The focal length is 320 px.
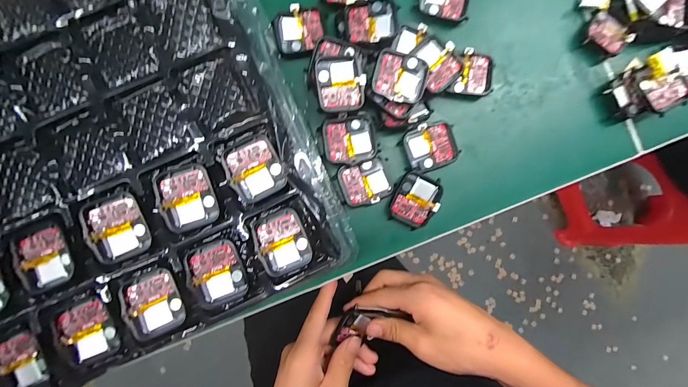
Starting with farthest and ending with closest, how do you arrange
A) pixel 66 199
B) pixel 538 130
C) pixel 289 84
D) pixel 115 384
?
pixel 115 384 → pixel 538 130 → pixel 289 84 → pixel 66 199

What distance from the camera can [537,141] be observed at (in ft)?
0.95

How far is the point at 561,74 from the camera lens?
28.8 cm

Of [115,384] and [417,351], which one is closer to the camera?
[417,351]

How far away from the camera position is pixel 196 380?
959 mm

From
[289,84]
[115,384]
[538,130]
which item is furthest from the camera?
[115,384]

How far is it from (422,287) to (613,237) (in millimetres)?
841

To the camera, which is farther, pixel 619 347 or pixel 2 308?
pixel 619 347

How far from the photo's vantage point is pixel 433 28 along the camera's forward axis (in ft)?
0.91

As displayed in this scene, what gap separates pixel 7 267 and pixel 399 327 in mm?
296

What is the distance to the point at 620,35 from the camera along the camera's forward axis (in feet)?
0.93

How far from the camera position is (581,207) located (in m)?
0.90

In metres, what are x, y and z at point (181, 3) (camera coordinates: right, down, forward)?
(-0.110, -0.129, 0.217)

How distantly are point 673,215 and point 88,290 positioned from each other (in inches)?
39.63

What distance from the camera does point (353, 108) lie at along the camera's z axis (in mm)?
255

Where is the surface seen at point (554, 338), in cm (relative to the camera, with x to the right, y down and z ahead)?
(66.2, 45.7, 100.8)

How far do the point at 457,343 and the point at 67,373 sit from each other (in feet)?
0.93

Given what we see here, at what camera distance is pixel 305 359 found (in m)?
0.28

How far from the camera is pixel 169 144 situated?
0.22 m

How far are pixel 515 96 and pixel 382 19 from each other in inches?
5.32

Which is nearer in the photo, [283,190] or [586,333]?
[283,190]

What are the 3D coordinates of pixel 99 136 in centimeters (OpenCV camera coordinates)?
(-16.6, -3.9, 21.7)

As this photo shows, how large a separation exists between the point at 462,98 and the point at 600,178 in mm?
1022
